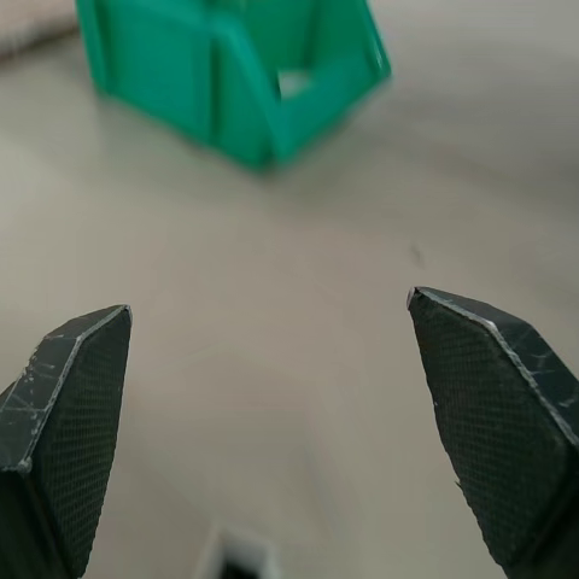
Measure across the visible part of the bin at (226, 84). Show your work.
True span ≈ 17.4 cm
Endpoints: (95, 84), (378, 84)
Span in pixels = 378 - 95 = 283 px
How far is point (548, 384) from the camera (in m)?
0.064
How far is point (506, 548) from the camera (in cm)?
6.8
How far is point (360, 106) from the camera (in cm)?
31.0
